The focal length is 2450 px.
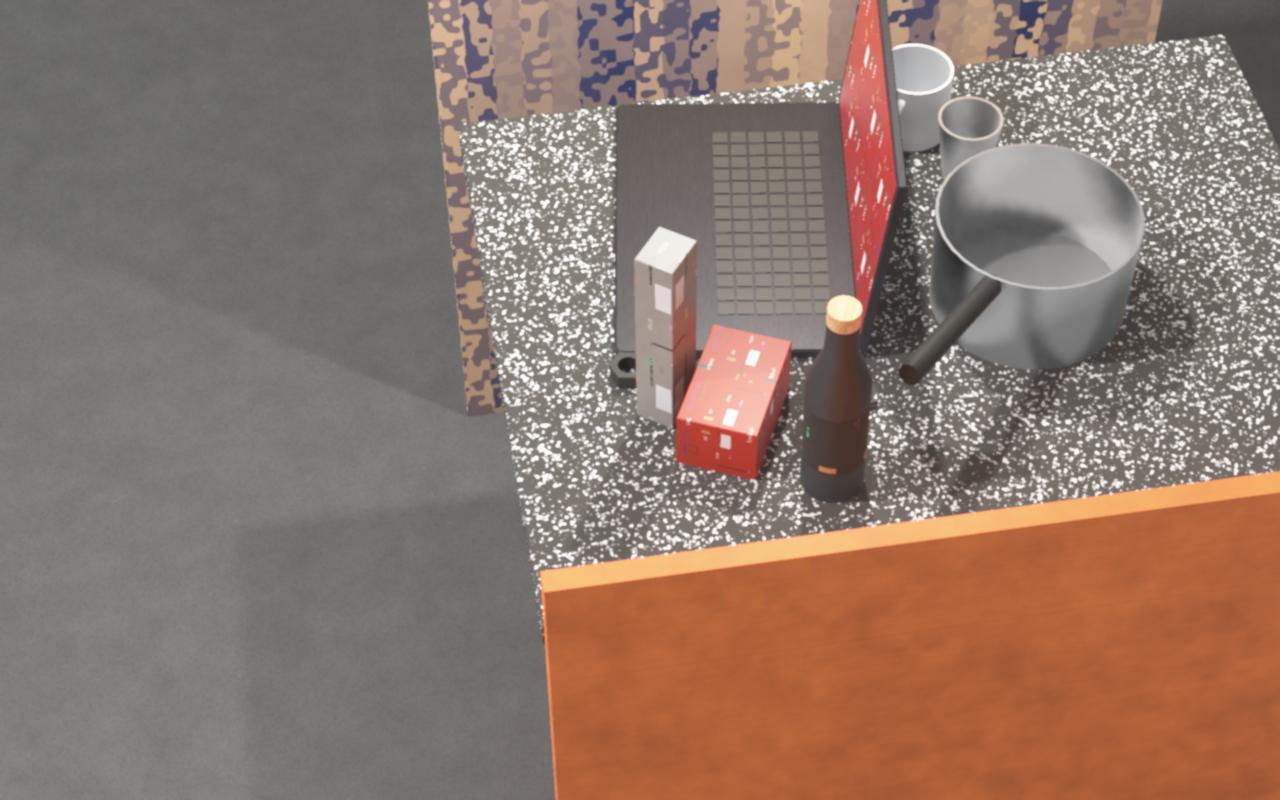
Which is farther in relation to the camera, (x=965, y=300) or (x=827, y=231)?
(x=827, y=231)

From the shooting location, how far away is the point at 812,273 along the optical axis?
2447 millimetres

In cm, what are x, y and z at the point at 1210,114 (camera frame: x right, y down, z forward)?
(60.8, -30.4, 261.3)

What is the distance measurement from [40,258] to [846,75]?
55.73 inches

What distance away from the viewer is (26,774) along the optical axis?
114.80 inches

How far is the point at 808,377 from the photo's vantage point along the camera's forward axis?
7.149ft

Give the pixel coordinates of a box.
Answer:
[665, 324]

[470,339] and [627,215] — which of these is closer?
[627,215]

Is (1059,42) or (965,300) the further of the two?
(1059,42)

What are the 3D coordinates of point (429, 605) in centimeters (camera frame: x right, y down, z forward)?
(-26.4, 25.8, 307.4)

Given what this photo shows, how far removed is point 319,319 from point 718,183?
1.020 metres

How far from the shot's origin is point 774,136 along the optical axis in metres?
2.579

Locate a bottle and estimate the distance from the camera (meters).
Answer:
[836, 409], 2.170 meters

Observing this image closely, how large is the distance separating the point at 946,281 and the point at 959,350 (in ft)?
0.246

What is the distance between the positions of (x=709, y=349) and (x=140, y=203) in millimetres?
1493

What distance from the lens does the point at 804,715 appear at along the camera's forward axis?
80.57 inches

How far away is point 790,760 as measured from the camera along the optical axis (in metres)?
2.095

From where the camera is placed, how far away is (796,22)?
285.4 centimetres

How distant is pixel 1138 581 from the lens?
1978 mm
